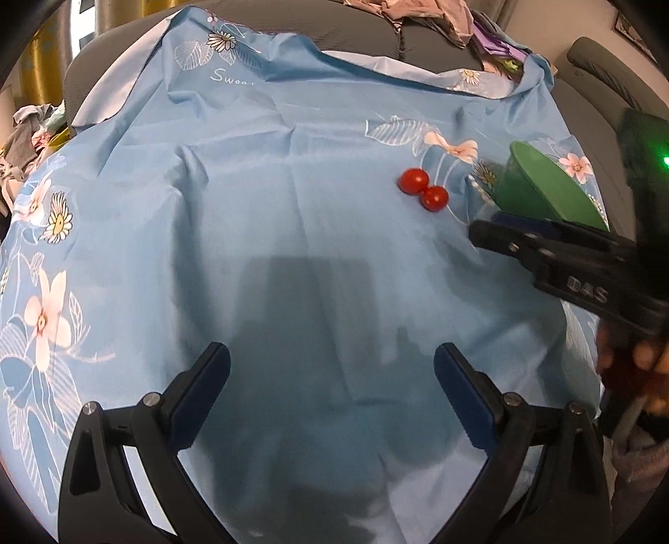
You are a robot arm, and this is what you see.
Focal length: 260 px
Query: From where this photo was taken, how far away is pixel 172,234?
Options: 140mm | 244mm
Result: 140mm
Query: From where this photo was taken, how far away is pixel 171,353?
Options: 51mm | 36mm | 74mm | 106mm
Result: 106mm
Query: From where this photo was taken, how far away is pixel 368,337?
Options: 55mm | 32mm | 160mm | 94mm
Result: 160mm
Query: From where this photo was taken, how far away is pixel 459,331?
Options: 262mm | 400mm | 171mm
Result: 171mm
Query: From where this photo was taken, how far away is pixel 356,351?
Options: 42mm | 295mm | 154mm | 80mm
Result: 154mm
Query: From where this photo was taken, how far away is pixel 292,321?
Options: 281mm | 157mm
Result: 157mm
